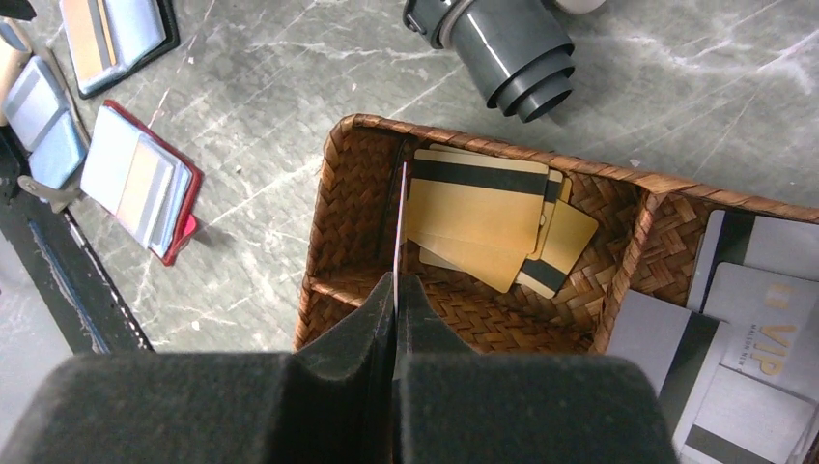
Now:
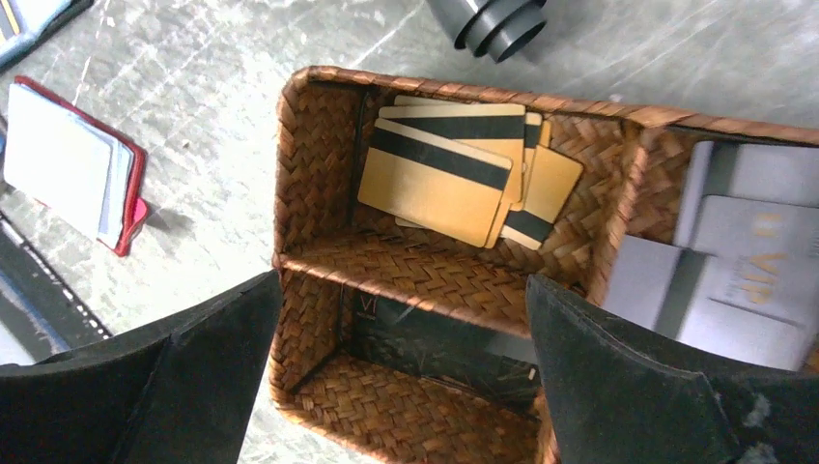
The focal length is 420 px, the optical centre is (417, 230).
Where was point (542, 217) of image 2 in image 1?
[558, 267]
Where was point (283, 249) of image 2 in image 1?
[313, 273]
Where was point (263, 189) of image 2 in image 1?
[302, 217]
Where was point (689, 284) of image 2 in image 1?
[699, 348]
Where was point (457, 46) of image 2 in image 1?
[489, 106]
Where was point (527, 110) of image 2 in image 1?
[549, 167]
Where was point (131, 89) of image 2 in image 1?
[199, 118]
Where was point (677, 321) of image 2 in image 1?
[685, 384]
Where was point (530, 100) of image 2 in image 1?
[548, 159]
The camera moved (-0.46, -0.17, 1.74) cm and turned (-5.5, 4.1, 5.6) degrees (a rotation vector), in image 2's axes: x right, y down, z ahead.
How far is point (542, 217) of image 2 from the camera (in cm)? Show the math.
Same point in image 1: (558, 267)
Lens distortion: small
Corrected for the turn = (558, 267) rotated by (5.5, -4.1, -5.6) degrees = (526, 214)
Shift in x = 526 - 542 = -16 px
Pixels from centre = 526 - 417 = 109 px
Depth = (focal length · move right - pixels from centre · move ahead) / shift = (420 · (-0.46) - 109 · 1.74) / (-16) = (-193.2 - 189.66) / (-16) = -382.86 / (-16) = 23.9 cm
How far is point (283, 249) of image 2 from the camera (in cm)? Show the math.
Same point in image 1: (313, 273)
Lens distortion: small
Corrected for the turn = (313, 273) rotated by (5.5, -4.1, -5.6) degrees = (284, 245)
Shift in y = 245 - 249 = -4 px, too small to triangulate
Depth ≈ 21.4 cm
